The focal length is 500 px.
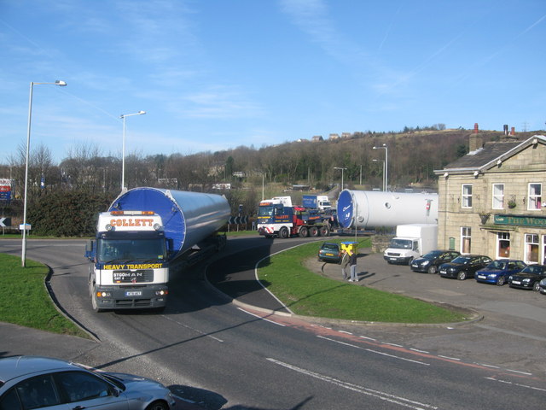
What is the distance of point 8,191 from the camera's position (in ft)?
171

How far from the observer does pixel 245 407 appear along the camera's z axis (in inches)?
350

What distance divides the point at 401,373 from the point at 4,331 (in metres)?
10.4

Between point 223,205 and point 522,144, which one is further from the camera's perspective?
point 223,205

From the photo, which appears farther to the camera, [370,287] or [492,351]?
[370,287]

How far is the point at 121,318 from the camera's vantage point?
635 inches

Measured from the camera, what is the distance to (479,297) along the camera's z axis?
79.0 feet

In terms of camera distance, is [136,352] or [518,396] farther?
[136,352]

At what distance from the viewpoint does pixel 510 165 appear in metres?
33.0

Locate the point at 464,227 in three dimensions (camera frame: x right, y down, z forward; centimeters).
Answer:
(1386, 164, 3638)

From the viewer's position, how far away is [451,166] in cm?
3734

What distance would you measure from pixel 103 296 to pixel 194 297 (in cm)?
567

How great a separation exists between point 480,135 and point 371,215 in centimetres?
1085

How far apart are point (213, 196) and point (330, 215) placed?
23.6 meters

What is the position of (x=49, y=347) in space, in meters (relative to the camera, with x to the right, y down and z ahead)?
(-5.50, 3.49, 12.34)

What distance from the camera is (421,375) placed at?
37.0 ft

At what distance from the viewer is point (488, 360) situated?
13.3 metres

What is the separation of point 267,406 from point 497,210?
29.3m

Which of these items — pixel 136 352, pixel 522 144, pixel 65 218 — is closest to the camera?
pixel 136 352

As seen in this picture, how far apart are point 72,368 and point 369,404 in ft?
17.5

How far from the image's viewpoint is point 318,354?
12.8 metres

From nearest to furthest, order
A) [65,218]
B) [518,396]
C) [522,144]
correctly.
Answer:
[518,396]
[522,144]
[65,218]

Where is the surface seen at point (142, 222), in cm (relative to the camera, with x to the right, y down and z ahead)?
(-438, 59, 1681)
